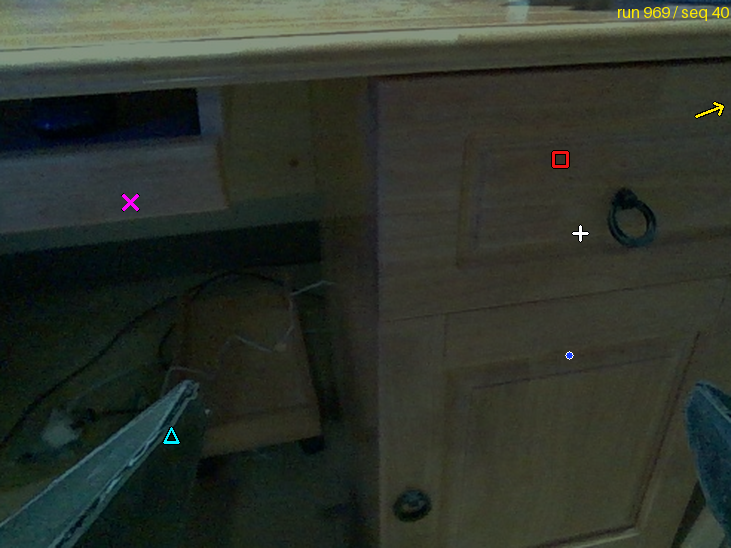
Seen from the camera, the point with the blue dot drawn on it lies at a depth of 545 mm.
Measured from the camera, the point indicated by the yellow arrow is 431 mm away.
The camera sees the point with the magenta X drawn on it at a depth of 372 mm.
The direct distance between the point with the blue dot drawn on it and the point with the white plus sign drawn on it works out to 133 mm.
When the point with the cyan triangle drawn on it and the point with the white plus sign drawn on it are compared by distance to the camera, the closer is the point with the cyan triangle drawn on it.
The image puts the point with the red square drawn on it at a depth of 427 mm.
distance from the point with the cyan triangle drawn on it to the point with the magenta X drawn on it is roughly 314 mm
